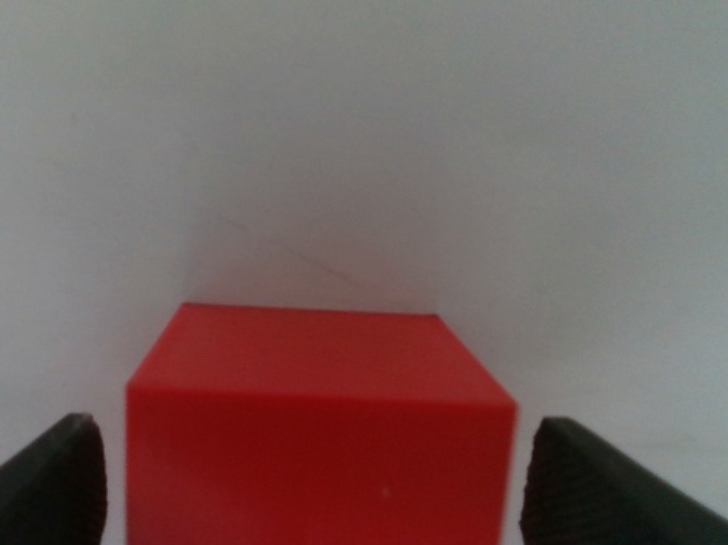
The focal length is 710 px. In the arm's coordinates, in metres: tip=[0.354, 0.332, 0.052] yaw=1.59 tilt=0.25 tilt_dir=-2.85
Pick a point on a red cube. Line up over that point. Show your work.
Red cube: pixel (319, 428)
Spot straight below the gripper: (314, 467)
Gap right in the picture ≈ 0.001 m
Gap up in the picture ≈ 0.013 m
Picture right, in the arm's axes = (cos(yaw), sin(yaw)) = (cos(1.59), sin(1.59)) = (-0.019, 1.000)
Picture up, in the arm's axes = (-sin(yaw), cos(yaw)) = (-1.000, -0.019)
Move = gap right × picture right + gap up × picture up = 0.001 × (-0.019, 1.000) + 0.013 × (-1.000, -0.019) = (-0.013, 0.001) m
Goal = tip + move = (0.354, 0.332) + (-0.013, 0.001) = (0.341, 0.333) m
Distance to move = √((-0.013)² + 0.001²) = 0.013 m
Already lined up (within 0.02 m)? 0.013 < 0.02, so yes
